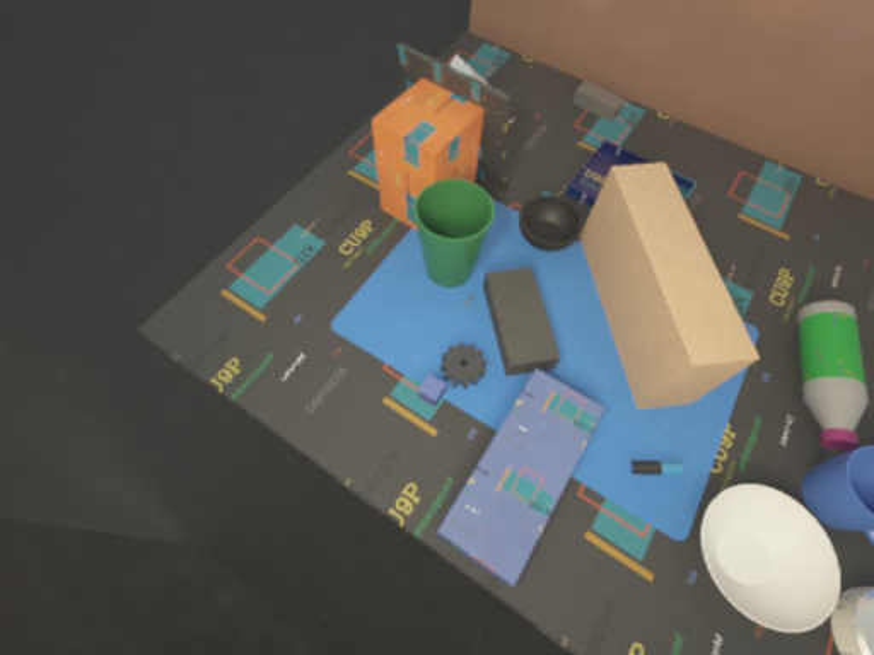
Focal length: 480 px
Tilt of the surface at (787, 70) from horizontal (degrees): 90 deg
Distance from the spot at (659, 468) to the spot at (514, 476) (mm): 160 millimeters
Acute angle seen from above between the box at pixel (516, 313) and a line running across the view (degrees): 80 deg
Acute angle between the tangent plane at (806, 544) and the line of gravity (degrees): 38 deg
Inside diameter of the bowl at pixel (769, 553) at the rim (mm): 118 millimeters
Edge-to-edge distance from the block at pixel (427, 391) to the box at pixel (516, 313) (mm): 72 millimeters
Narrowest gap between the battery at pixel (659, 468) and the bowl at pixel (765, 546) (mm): 40 millimeters
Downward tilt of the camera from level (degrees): 62 deg
